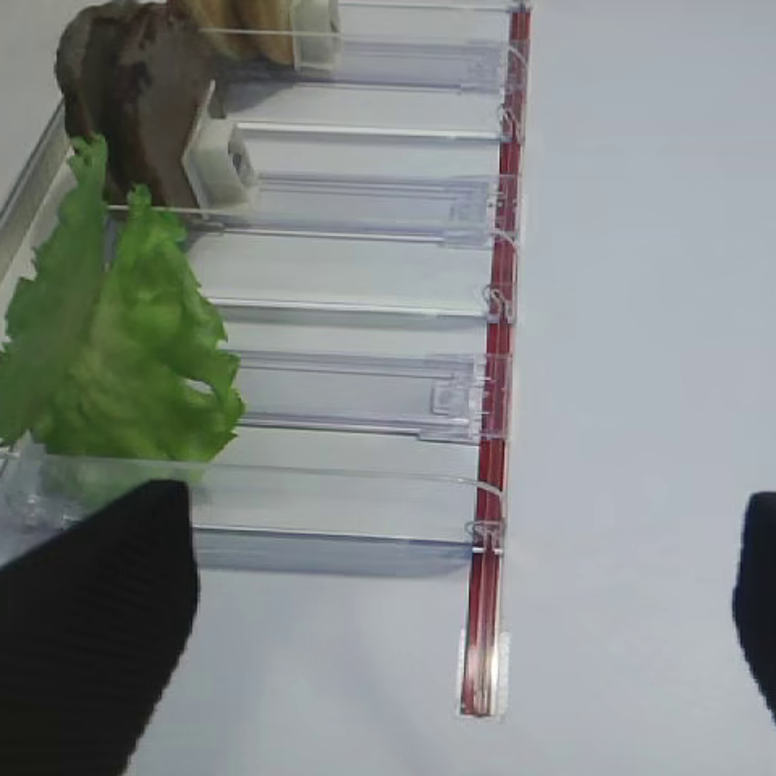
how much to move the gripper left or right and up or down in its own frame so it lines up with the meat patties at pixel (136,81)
left 128 millimeters, then up 57 millimeters
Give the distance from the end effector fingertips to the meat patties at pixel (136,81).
259 millimeters
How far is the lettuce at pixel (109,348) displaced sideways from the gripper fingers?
left 123 millimeters
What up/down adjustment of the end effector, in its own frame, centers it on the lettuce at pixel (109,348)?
down 26 millimeters
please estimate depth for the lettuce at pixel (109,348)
268 millimeters
